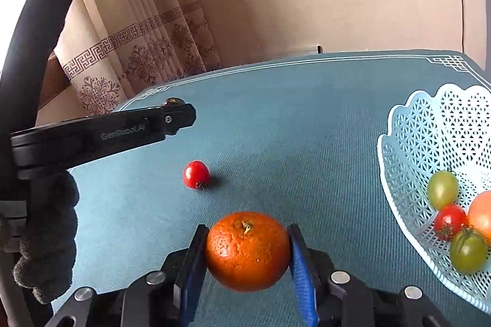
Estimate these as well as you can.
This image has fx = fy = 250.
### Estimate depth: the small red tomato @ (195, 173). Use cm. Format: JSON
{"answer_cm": 24.8}

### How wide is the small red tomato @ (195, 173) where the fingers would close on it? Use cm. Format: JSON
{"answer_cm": 2.8}

